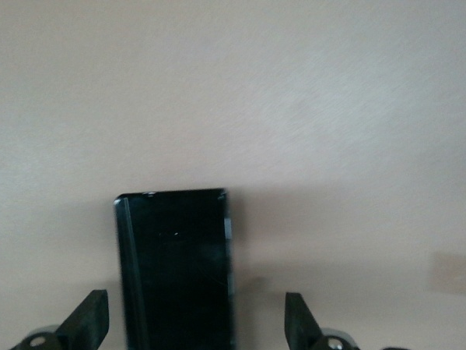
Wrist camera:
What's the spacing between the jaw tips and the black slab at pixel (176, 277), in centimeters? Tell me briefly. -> Close to 2 cm.
